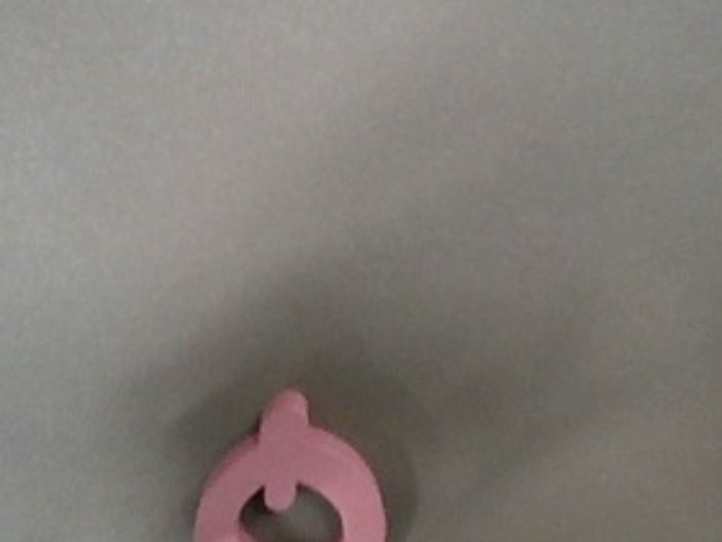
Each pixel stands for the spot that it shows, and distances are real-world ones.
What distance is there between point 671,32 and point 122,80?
0.297 ft

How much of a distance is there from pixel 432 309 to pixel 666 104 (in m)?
0.052

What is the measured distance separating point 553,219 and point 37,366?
3.61 inches

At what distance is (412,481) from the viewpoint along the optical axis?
178mm

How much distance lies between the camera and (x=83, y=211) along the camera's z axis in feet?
0.546

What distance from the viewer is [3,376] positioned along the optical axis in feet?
0.565

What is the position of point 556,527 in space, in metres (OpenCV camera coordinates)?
(0.035, 0.046, 0.180)

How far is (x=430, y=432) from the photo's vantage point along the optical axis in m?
0.176

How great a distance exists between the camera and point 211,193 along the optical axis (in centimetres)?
16.6

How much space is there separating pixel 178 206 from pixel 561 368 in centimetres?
7.1

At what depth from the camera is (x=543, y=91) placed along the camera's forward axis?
0.164 m

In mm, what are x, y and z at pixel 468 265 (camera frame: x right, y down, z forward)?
(18, -1, 170)

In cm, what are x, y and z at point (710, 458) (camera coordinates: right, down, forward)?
(6.2, 3.3, 17.8)

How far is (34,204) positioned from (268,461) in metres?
0.058

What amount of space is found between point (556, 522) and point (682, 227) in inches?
2.25

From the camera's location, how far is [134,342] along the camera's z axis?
171mm

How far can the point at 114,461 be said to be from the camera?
0.176 m

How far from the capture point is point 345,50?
0.162 meters
